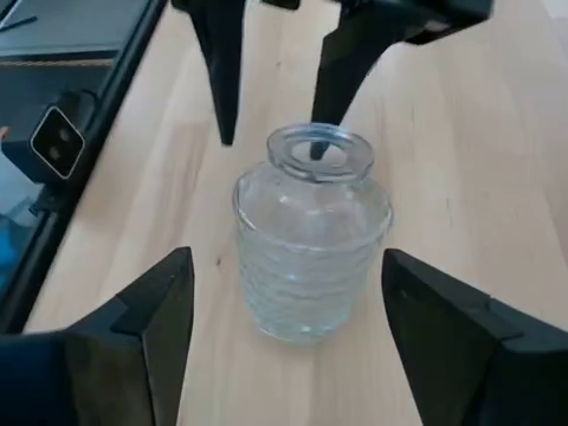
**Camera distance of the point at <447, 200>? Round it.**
0.26 m.

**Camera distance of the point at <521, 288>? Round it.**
0.23 m.

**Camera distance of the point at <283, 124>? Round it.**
0.32 m.

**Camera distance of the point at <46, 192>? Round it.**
0.29 m.

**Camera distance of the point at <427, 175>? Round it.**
0.28 m.

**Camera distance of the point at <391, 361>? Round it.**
0.21 m.

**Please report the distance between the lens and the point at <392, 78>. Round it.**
0.33 m.

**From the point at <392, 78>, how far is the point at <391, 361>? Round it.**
0.23 m.

